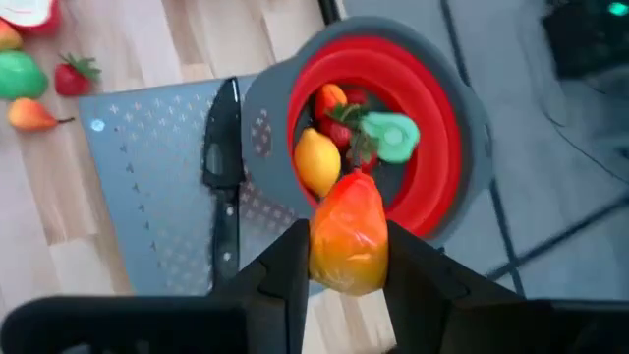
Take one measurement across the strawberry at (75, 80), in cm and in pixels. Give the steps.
Actual size ≈ 3.9 cm
Edge pixels: (73, 95), (79, 59)
Size in the image = √((79 − 73)² + (95 − 59)²) = 36 px
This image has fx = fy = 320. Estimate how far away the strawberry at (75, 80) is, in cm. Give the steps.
Depth = focal length × actual size ÷ size in the image = 320 × 3.9 ÷ 36 = 34.7 cm
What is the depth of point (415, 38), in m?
0.28
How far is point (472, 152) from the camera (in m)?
0.30
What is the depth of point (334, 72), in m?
0.29
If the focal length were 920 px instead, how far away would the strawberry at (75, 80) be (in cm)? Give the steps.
Depth = focal length × actual size ÷ size in the image = 920 × 3.9 ÷ 36 = 99.7 cm
